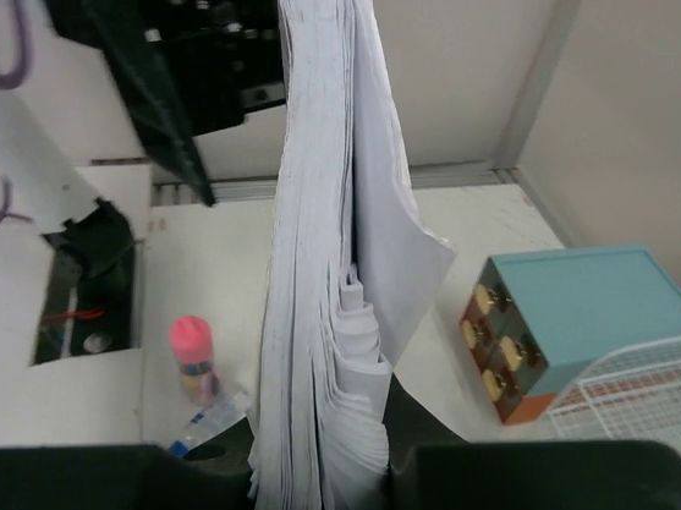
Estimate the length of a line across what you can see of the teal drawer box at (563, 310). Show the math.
Real span ≈ 26.3 cm
Edges: (474, 357), (656, 263)
Apparent span = √((656 - 474)² + (357 - 263)²) = 205 px
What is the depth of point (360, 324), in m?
0.076
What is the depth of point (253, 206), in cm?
82.0
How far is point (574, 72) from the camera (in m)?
0.831
